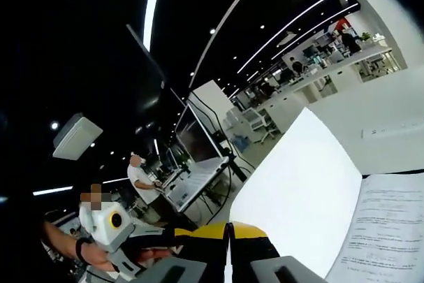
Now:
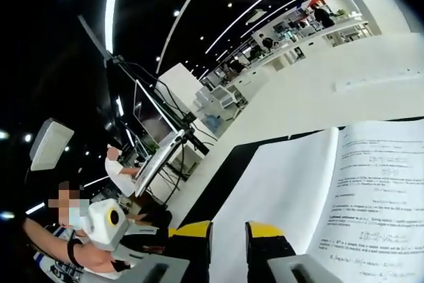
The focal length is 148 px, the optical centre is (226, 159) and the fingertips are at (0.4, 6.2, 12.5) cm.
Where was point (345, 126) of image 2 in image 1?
[368, 175]
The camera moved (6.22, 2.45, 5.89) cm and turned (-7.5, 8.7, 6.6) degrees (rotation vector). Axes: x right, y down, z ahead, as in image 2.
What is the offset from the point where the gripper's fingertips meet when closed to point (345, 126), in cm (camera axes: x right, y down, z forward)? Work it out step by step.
Match in image 1: (368, 175)
Lens distortion: too large to triangulate
Depth by eye ≈ 17.6 cm
Right of the camera ≈ 19.0 cm
Down from the camera ≈ -5.3 cm
Offset = (right, down, depth) - fingertips = (19.0, -5.3, 17.6) - (0.4, 6.2, 12.5) = (18.6, -11.5, 5.1) cm
Between the fingers? no
